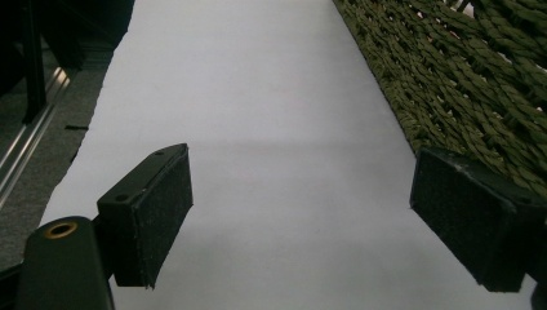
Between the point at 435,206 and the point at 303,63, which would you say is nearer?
the point at 435,206

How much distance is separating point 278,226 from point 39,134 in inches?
64.35

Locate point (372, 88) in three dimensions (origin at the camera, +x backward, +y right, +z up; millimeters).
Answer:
(-241, 85, 58)

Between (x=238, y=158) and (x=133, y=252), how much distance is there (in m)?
0.118

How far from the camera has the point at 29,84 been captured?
4.439 feet

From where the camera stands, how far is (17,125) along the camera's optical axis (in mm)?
1303

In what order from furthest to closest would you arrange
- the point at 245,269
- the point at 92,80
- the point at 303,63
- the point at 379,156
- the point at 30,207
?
the point at 92,80, the point at 30,207, the point at 303,63, the point at 379,156, the point at 245,269

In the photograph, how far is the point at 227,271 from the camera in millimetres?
139

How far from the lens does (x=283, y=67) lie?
25.1cm

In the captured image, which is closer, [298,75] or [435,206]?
[435,206]

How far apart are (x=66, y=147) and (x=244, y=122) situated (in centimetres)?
143.2

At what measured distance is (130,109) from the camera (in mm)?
205

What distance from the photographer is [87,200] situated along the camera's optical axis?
0.157 m

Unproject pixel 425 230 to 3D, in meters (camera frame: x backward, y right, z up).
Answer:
(-0.159, 0.086, -0.043)

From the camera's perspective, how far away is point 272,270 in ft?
0.462

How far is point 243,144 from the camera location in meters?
0.192

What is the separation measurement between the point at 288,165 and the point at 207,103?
83mm

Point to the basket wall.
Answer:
[466,84]
